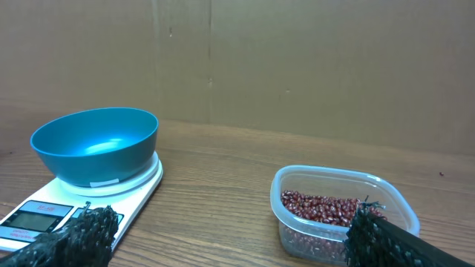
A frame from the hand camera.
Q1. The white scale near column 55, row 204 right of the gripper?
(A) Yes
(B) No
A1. (B)

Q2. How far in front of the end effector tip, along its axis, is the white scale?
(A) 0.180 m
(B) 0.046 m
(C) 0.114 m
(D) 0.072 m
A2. (A)

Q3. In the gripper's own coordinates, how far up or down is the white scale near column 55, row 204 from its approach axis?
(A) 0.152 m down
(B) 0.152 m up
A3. (A)

